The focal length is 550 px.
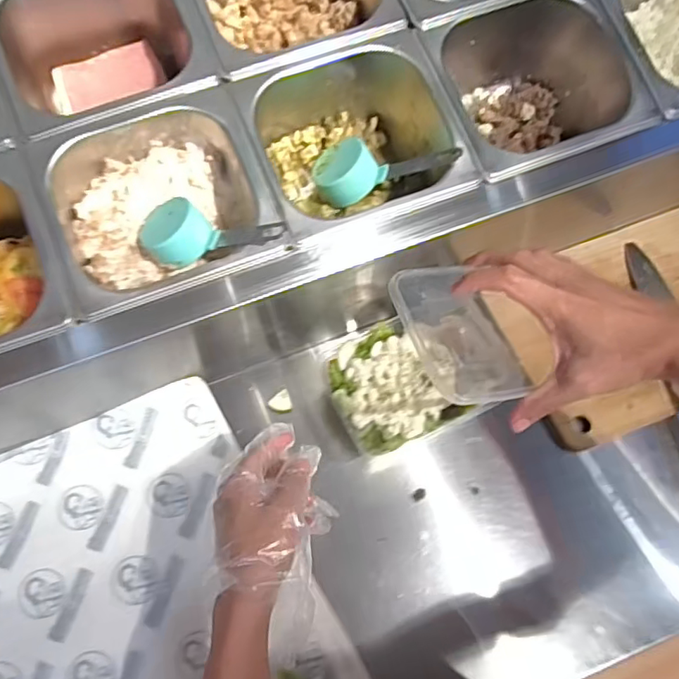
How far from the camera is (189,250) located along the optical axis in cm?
46.1

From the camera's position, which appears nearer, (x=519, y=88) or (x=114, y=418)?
(x=114, y=418)

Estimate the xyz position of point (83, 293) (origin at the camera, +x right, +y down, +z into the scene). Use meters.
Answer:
(-0.203, -0.036, 0.414)

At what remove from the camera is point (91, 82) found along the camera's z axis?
1.788 feet

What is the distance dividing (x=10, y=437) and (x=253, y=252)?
0.31 m

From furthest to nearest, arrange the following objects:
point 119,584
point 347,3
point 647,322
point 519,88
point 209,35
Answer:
point 519,88, point 347,3, point 209,35, point 119,584, point 647,322

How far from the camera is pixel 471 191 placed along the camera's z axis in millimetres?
505

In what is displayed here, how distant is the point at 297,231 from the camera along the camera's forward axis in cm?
46.1

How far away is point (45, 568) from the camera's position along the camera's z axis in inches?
17.74

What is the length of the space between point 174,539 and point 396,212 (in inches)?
13.85

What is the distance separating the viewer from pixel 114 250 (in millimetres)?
463

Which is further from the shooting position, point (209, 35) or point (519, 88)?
point (519, 88)

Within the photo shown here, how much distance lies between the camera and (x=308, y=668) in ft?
1.47

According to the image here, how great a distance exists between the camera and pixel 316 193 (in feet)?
1.81

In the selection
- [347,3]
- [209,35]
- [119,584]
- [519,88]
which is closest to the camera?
[119,584]

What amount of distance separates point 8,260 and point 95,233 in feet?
0.27

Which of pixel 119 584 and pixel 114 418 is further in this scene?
pixel 114 418

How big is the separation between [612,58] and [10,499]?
68.6cm

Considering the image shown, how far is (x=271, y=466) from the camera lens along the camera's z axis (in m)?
0.45

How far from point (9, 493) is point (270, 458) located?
261mm

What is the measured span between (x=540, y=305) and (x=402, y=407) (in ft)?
0.47

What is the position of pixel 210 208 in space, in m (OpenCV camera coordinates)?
(-0.123, -0.119, 0.514)

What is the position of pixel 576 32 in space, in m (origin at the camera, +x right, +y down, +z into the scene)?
(0.210, -0.277, 0.579)
